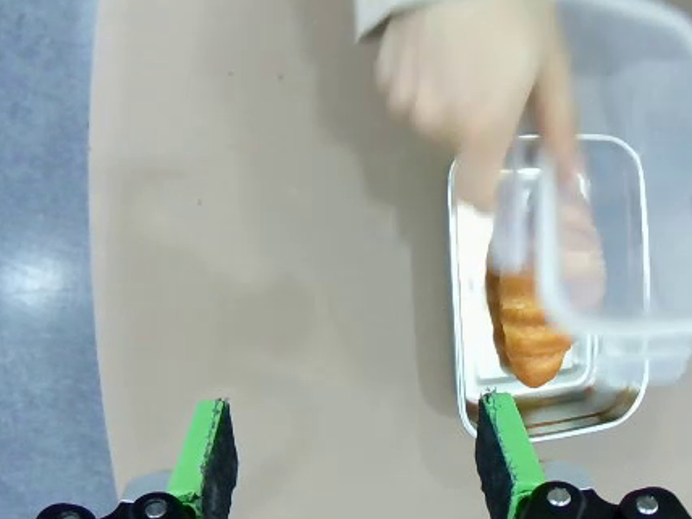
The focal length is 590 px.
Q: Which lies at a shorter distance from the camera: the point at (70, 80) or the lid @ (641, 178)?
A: The lid @ (641, 178)
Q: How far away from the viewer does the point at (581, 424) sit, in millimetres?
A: Roughly 371 millimetres
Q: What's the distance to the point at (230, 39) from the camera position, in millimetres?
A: Roughly 362 millimetres
